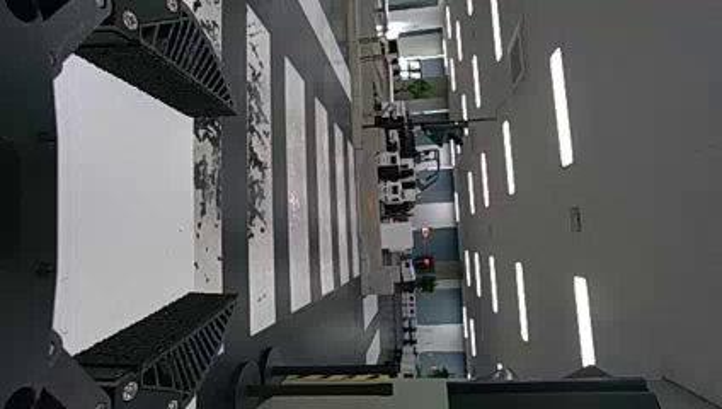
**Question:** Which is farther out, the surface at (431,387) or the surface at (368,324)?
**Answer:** The surface at (368,324)

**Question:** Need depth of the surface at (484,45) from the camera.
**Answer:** Approx. 7.70 m

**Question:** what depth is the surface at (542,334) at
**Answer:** Approx. 5.09 m

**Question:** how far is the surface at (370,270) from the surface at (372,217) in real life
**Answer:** Approx. 1.16 m

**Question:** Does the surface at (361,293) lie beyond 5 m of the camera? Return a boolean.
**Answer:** True

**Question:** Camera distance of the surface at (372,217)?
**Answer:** Approx. 7.52 m

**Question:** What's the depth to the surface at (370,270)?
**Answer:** Approx. 6.86 m

